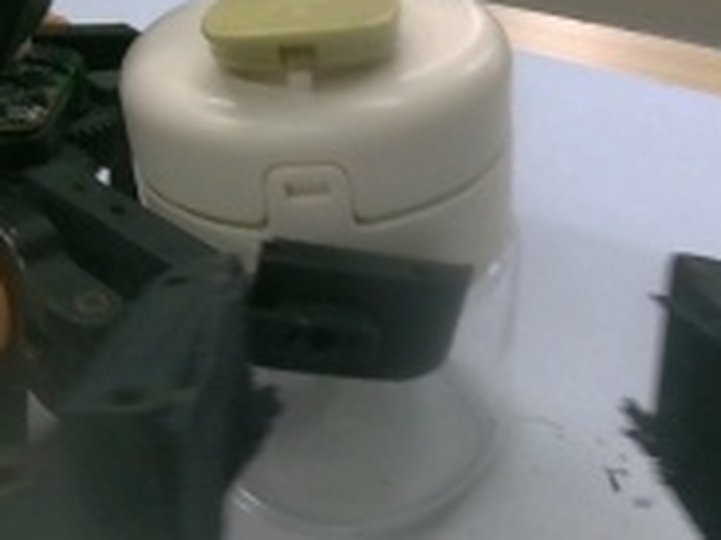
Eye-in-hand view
Figure out whether pixel x=202, y=68 or pixel x=419, y=439 is nearer the camera.

Pixel x=202, y=68 is the nearer one.

closer to camera: pixel x=258, y=526 or pixel x=25, y=281?

Pixel x=25, y=281 is nearer.

Which one is closer to the lens, pixel x=392, y=325 or pixel x=533, y=360, in this image?

Pixel x=392, y=325 is the nearer one.

Give me the depth of pixel x=356, y=199. Roughly is fine.

Its depth is about 150 mm.

